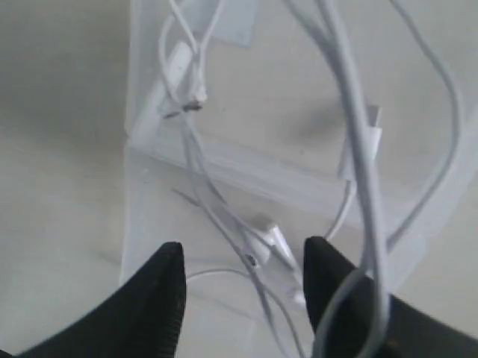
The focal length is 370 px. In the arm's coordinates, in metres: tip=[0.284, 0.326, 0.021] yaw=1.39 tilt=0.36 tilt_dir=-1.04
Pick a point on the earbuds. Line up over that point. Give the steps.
Earbuds: pixel (269, 235)
Spot straight below the gripper: (268, 194)
Gap right in the image ≈ 0.002 m
Gap up in the image ≈ -0.022 m
Image right, in the arm's axes = (cos(yaw), sin(yaw)) = (cos(1.39), sin(1.39)) = (0.180, 0.984)
Image up, in the arm's axes = (-sin(yaw), cos(yaw)) = (-0.984, 0.180)
Move = gap right × image right + gap up × image up = 0.002 × (0.180, 0.984) + (-0.022) × (-0.984, 0.180) = (0.022, -0.002) m
Goal = tip + move = (0.284, 0.326) + (0.022, -0.002) = (0.306, 0.324) m
Length of the move = √(0.022² + (-0.002)²) = 0.022 m
Already lined up (within 0.02 m)? 0.022 ≥ 0.02, so no
